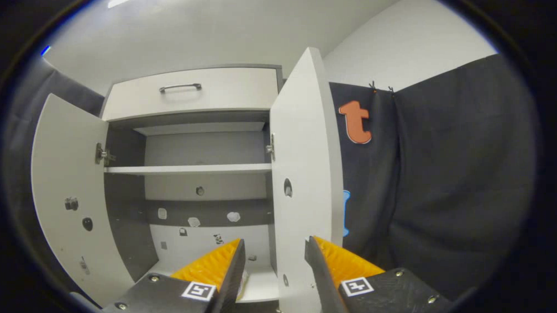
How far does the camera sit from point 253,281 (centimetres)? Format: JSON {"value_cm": 46}
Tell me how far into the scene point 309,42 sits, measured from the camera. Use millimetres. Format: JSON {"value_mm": 1599}
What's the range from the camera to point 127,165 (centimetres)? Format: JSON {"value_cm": 43}
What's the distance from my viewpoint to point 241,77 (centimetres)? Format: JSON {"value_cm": 42}
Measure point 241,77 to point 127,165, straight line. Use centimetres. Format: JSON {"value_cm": 48}
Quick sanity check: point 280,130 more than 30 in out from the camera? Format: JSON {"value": false}
